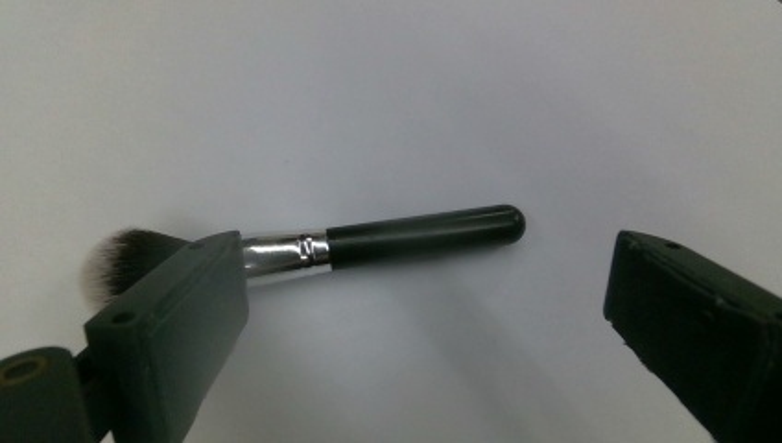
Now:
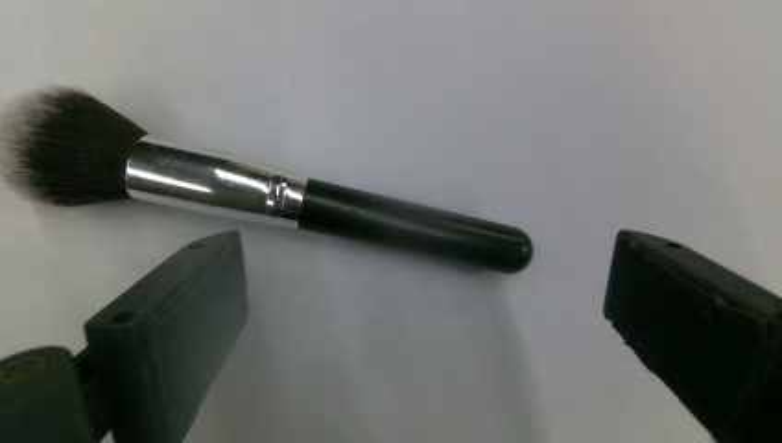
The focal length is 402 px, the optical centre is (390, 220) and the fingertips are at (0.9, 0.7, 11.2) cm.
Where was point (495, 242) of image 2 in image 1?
[489, 222]
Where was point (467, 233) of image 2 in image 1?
[464, 223]
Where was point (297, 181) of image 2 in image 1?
[318, 233]
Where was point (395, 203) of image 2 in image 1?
[400, 221]
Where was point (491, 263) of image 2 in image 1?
[493, 240]
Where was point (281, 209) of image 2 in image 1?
[314, 259]
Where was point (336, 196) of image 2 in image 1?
[353, 233]
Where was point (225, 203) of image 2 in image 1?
[268, 271]
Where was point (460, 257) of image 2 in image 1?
[461, 245]
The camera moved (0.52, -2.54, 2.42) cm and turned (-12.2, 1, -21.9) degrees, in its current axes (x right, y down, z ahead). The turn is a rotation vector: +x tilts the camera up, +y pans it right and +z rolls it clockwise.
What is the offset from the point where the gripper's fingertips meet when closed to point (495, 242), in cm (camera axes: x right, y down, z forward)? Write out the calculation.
Match in image 1: (489, 222)
Lens distortion: small
Corrected for the turn = (489, 222) rotated by (12.2, -1, 21.9) degrees = (491, 174)
Shift in y = 174 - 242 = -68 px
Pixels from centre = 174 - 220 = -46 px
Depth = (focal length * move down - pixels from centre * move ahead) / shift = (402 * (-2.54) - (-46) * 2.42) / (-68) = (-1021.08 - (-111.32)) / (-68) = -909.76 / (-68) = 13.4 cm
Right of the camera = (x - centre x) * depth / focal length = (495 - 390) * 13.4 / 402 = 3.5 cm
Down from the camera = (y - centre y) * depth / focal length = (242 - 220) * 13.4 / 402 = 0.7 cm
From the fingertips = (right, down, depth) - fingertips = (3.5, 0.7, 13.4) - (0.9, 0.7, 11.2) = (2.6, 0.0, 2.2) cm
Between the fingers? no
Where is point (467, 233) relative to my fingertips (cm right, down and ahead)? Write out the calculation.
Match in image 1: (464, 223)
Lens distortion: small
Corrected for the turn = (464, 223) rotated by (12.2, -1, 21.9) degrees = (468, 165)
Shift in y = 165 - 233 = -68 px
Pixels from centre = 165 - 220 = -55 px
Depth = (focal length * move down - pixels from centre * move ahead) / shift = (402 * (-2.54) - (-55) * 2.42) / (-68) = (-1021.08 - (-133.1)) / (-68) = -887.98 / (-68) = 13.1 cm
Right of the camera = (x - centre x) * depth / focal length = (467 - 390) * 13.1 / 402 = 2.5 cm
Down from the camera = (y - centre y) * depth / focal length = (233 - 220) * 13.1 / 402 = 0.4 cm
From the fingertips = (right, down, depth) - fingertips = (2.5, 0.4, 13.1) - (0.9, 0.7, 11.2) = (1.6, -0.3, 1.9) cm
Between the fingers? no
